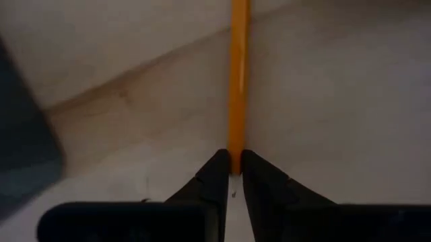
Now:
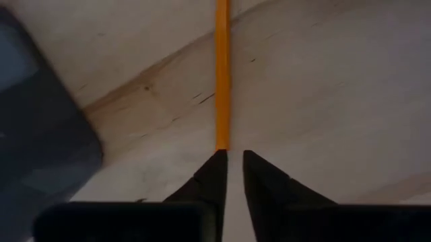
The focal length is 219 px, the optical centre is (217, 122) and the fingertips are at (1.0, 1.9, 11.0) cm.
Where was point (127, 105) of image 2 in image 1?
[97, 112]
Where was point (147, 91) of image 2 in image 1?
[121, 98]
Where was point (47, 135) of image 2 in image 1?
out of view
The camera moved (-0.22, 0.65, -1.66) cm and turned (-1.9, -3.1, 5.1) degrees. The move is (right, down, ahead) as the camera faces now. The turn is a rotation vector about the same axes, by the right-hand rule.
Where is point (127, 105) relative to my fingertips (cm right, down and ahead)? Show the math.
In image 1: (97, 112)
Lens distortion: small
With the camera's turn undone = (97, 112) rotated by (1.9, 3.1, -5.1) degrees = (111, 115)
Parallax in x = 111 - 127 = -16 px
Pixels from centre = 111 - 217 = -106 px
Depth = (focal length * move right - pixels from centre * move ahead) / parallax = (219 * (-0.22) - (-106) * (-1.66)) / (-16) = (-48.18 - 175.96) / (-16) = -224.14 / (-16) = 14.0 cm
Right of the camera = (x - centre x) * depth / focal length = (127 - 217) * 14.0 / 219 = -5.8 cm
Down from the camera = (y - centre y) * depth / focal length = (105 - 122) * 14.0 / 219 = -1.1 cm
From the fingertips = (right, down, depth) - fingertips = (-5.8, -1.1, 14.0) - (1.0, 1.9, 11.0) = (-6.8, -3.0, 3.0) cm
Would closing now pinch that exact spot? no
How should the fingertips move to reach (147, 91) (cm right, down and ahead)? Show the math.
In image 1: (121, 98)
Lens distortion: small
With the camera's turn undone = (121, 98) rotated by (1.9, 3.1, -5.1) degrees = (132, 99)
Parallax in x = 132 - 147 = -15 px
Pixels from centre = 132 - 217 = -85 px
Depth = (focal length * move right - pixels from centre * move ahead) / parallax = (219 * (-0.22) - (-85) * (-1.66)) / (-15) = (-48.18 - 141.1) / (-15) = -189.28 / (-15) = 12.6 cm
Right of the camera = (x - centre x) * depth / focal length = (147 - 217) * 12.6 / 219 = -4.0 cm
Down from the camera = (y - centre y) * depth / focal length = (91 - 122) * 12.6 / 219 = -1.8 cm
From the fingertips = (right, down, depth) - fingertips = (-4.0, -1.8, 12.6) - (1.0, 1.9, 11.0) = (-5.0, -3.7, 1.6) cm
Would closing now pinch that exact spot? no
